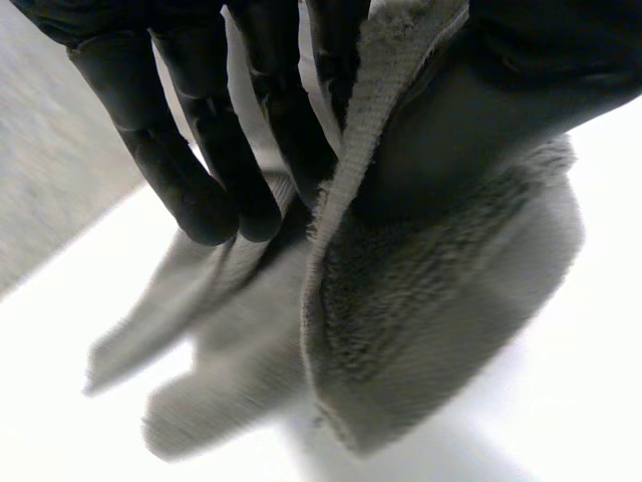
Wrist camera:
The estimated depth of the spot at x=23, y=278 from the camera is 64.6 centimetres.
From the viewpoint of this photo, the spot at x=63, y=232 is 66.6 centimetres away.
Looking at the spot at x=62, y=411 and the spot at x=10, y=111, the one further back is the spot at x=10, y=111.
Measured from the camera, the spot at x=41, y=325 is 51.5 centimetres away.
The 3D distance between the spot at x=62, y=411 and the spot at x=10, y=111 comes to 46.7 centimetres.
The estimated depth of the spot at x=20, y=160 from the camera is 61.1 centimetres.
